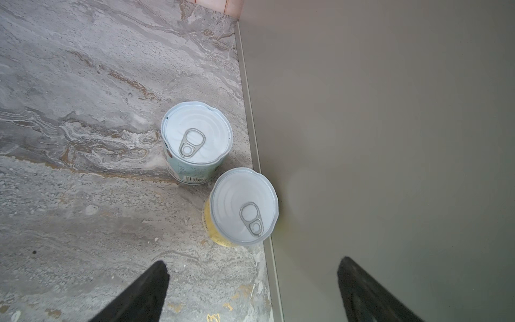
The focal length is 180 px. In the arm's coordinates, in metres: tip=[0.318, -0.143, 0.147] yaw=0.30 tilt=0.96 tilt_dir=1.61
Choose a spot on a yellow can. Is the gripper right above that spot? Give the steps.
Yellow can: at (243, 206)
Spot straight below the gripper: (209, 264)
Error right in the image ~ 0.020 m
Error up in the image ~ 0.051 m
Image right, in the arm's axes = (cos(yaw), sin(yaw)) = (cos(0.30), sin(0.30)) = (0.955, 0.296)
Image up, in the arm's axes = (-sin(yaw), cos(yaw)) = (-0.296, 0.955)
Move = error right * image right + error up * image up = 0.020 * (0.955, 0.296) + 0.051 * (-0.296, 0.955) = (0.004, 0.055) m
Target = tip + move = (0.318, -0.143) + (0.004, 0.055) = (0.322, -0.088) m
Length of the move = sqrt(0.004**2 + 0.055**2) = 0.055 m
Lined up (within 0.02 m)? 0.055 >= 0.02, so no
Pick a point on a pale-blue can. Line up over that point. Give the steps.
Pale-blue can: at (196, 139)
Spot straight below the gripper: (209, 264)
Error right in the image ~ -0.034 m
Error up in the image ~ 0.112 m
Image right, in the arm's axes = (cos(yaw), sin(yaw)) = (cos(0.30), sin(0.30)) = (0.955, 0.296)
Image up, in the arm's axes = (-sin(yaw), cos(yaw)) = (-0.296, 0.955)
Move = error right * image right + error up * image up = -0.034 * (0.955, 0.296) + 0.112 * (-0.296, 0.955) = (-0.066, 0.097) m
Target = tip + move = (0.318, -0.143) + (-0.066, 0.097) = (0.252, -0.046) m
Length of the move = sqrt((-0.066)**2 + 0.097**2) = 0.117 m
Lined up already (within 0.02 m)? 0.117 >= 0.02, so no
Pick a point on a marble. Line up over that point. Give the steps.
Marble: at (83, 111)
Spot straight below the gripper: (209, 264)
Error right in the image ~ -0.166 m
Error up in the image ~ 0.157 m
Image right, in the arm's axes = (cos(yaw), sin(yaw)) = (cos(0.30), sin(0.30)) = (0.955, 0.296)
Image up, in the arm's axes = (-sin(yaw), cos(yaw)) = (-0.296, 0.955)
Move = error right * image right + error up * image up = -0.166 * (0.955, 0.296) + 0.157 * (-0.296, 0.955) = (-0.205, 0.101) m
Target = tip + move = (0.318, -0.143) + (-0.205, 0.101) = (0.113, -0.042) m
Length of the move = sqrt((-0.205)**2 + 0.101**2) = 0.229 m
Lined up already (within 0.02 m)? 0.229 >= 0.02, so no
